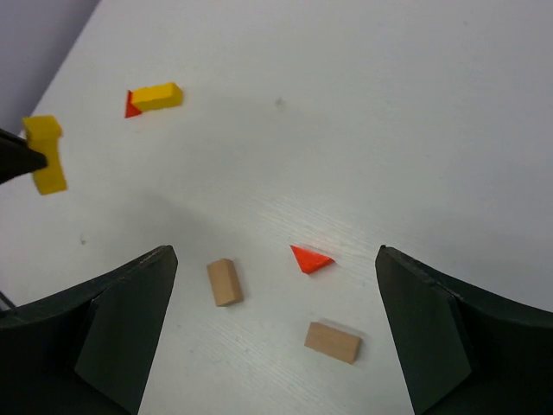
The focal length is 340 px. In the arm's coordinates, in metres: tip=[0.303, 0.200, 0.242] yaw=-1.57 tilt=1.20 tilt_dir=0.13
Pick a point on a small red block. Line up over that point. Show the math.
Small red block: at (309, 261)
Spot straight below the gripper: (348, 293)
Gap right in the picture ≈ -0.035 m
Gap up in the picture ≈ 0.032 m
Picture right, in the arm's axes = (cos(yaw), sin(yaw)) = (cos(-1.57), sin(-1.57)) = (0.001, -1.000)
Picture up, in the arm's axes = (-sin(yaw), cos(yaw)) = (1.000, 0.001)
Move = gap right × picture right + gap up × picture up = -0.035 × (0.001, -1.000) + 0.032 × (1.000, 0.001) = (0.032, 0.035) m
Target = tip + move = (0.303, 0.200) + (0.032, 0.035) = (0.335, 0.235) m
Length of the move = √(0.032² + 0.035²) = 0.047 m
Lined up before moving (within 0.02 m)? 0.047 ≥ 0.02, so no
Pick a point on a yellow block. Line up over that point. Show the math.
Yellow block: at (43, 130)
Spot straight below the gripper: (348, 293)
Gap right in the picture ≈ -0.230 m
Gap up in the picture ≈ 0.132 m
Picture right, in the arm's axes = (cos(yaw), sin(yaw)) = (cos(-1.57), sin(-1.57)) = (0.001, -1.000)
Picture up, in the arm's axes = (-sin(yaw), cos(yaw)) = (1.000, 0.001)
Move = gap right × picture right + gap up × picture up = -0.230 × (0.001, -1.000) + 0.132 × (1.000, 0.001) = (0.132, 0.230) m
Target = tip + move = (0.303, 0.200) + (0.132, 0.230) = (0.435, 0.430) m
Length of the move = √(0.132² + 0.230²) = 0.265 m
Lined up before moving (within 0.02 m)? 0.265 ≥ 0.02, so no
